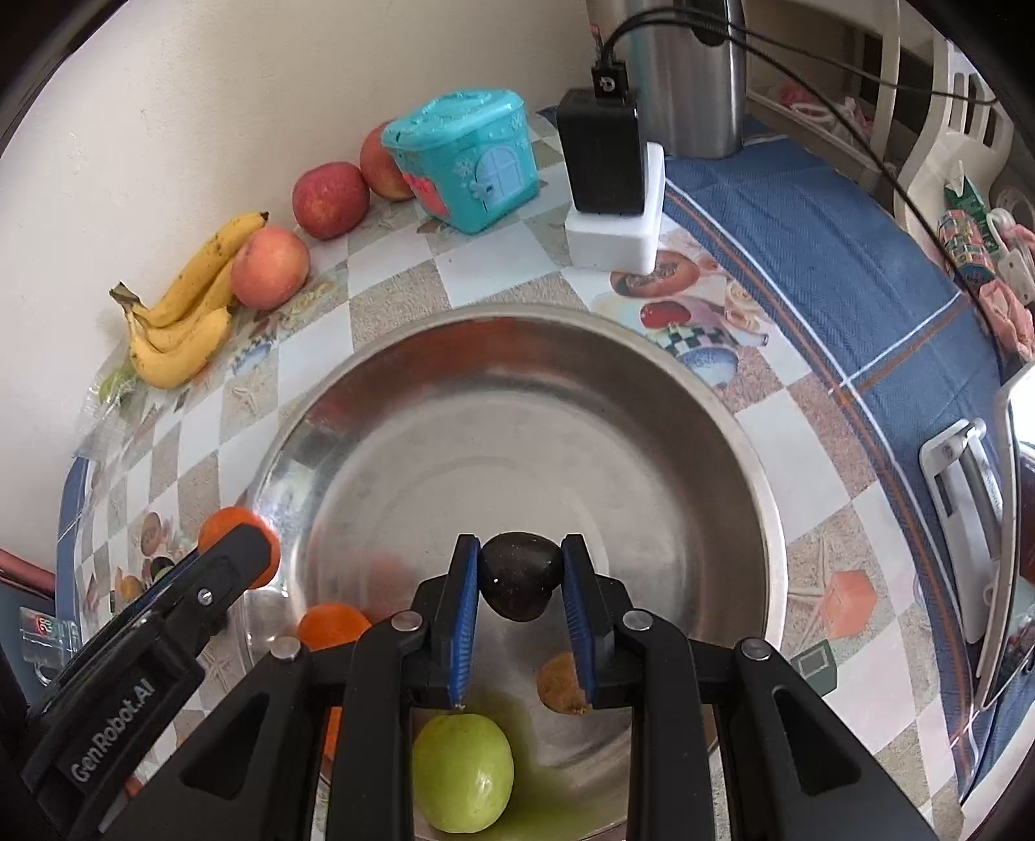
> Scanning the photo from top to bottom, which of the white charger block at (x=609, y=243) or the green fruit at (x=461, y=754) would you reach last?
The green fruit.
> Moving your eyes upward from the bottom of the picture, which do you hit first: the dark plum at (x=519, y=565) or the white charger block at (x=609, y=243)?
The dark plum.
